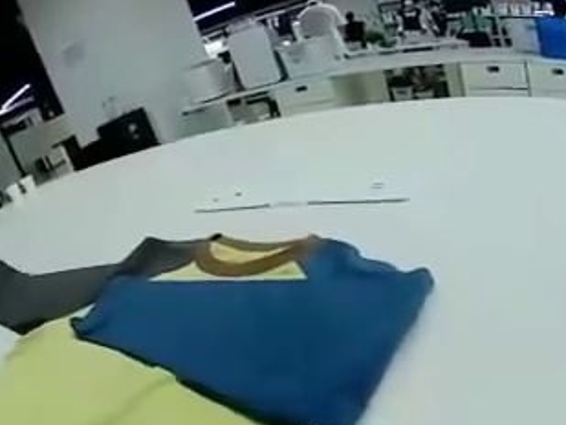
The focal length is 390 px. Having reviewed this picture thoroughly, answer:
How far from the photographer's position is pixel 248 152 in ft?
2.666

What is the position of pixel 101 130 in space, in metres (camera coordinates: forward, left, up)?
(2.736, 1.363, 0.685)

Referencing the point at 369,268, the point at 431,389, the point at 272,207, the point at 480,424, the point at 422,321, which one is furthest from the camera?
the point at 272,207

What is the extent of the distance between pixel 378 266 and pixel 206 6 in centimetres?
628.8

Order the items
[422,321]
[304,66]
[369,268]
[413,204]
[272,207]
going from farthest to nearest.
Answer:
1. [304,66]
2. [272,207]
3. [413,204]
4. [369,268]
5. [422,321]

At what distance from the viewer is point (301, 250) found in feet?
1.172

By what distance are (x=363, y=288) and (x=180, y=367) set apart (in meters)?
0.145

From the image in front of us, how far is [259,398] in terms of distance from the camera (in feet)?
0.660

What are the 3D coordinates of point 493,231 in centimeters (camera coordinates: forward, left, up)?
(32.0, -19.6, -0.8)

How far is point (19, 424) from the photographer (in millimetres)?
212

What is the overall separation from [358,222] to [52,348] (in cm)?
33.2

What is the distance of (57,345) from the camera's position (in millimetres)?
305

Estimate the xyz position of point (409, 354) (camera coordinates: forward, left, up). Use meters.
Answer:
(0.218, -0.081, -0.082)

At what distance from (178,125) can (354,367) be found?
3.037m

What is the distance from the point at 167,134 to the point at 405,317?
2.970 meters

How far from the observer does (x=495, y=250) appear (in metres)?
0.295

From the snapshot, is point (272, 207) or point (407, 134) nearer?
point (272, 207)

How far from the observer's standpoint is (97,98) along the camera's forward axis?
2936 mm

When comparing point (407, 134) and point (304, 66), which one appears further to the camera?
point (304, 66)

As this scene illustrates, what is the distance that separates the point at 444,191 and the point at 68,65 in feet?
11.253

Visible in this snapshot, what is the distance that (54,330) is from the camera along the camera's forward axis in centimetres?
33.4

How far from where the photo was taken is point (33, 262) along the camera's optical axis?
0.572 m

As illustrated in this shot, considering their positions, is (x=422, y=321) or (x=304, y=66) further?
(x=304, y=66)
